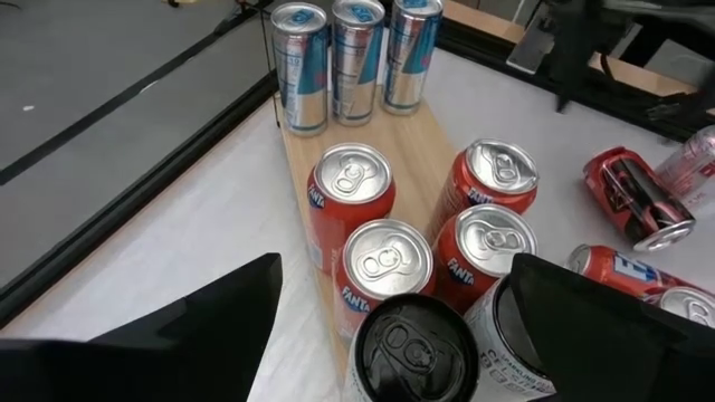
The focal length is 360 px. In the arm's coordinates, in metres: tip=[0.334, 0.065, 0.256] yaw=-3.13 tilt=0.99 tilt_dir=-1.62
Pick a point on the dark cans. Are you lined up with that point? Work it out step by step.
Dark cans: pixel (391, 328)
Spot straight below the gripper: (370, 332)
Offset right in the picture ≈ 0.009 m
Offset up in the picture ≈ 0.002 m
Picture right, in the arm's axes = (cos(yaw), sin(yaw)) = (cos(-3.13), sin(-3.13)) = (-1.000, -0.012)
Picture up, in the arm's axes = (-sin(yaw), cos(yaw)) = (0.012, -1.000)
Move = offset right × picture right + offset up × picture up = 0.009 × (-1.000, -0.012) + 0.002 × (0.012, -1.000) = (-0.009, -0.002) m
New position = tip + move = (0.334, 0.065) + (-0.009, -0.002) = (0.325, 0.063) m
Length of the move = √((-0.009)² + (-0.002)²) = 0.009 m
Lined up (within 0.02 m)? 0.009 < 0.02, so yes
